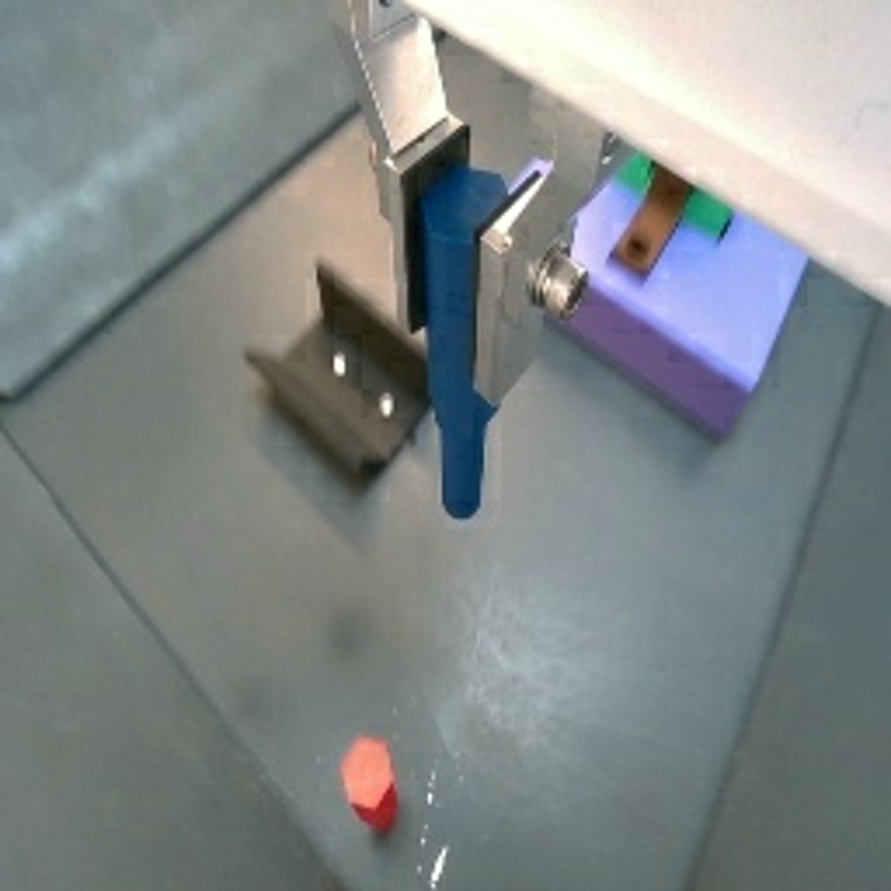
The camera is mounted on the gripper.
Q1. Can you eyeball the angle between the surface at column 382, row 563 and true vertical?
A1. Roughly 90 degrees

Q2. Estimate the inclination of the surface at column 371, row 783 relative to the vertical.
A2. Roughly 85 degrees

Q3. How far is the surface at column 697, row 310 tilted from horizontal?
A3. Roughly 1 degree

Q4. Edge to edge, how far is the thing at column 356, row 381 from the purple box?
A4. Roughly 0.126 m

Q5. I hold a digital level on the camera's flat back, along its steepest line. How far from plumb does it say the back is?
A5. Roughly 56 degrees

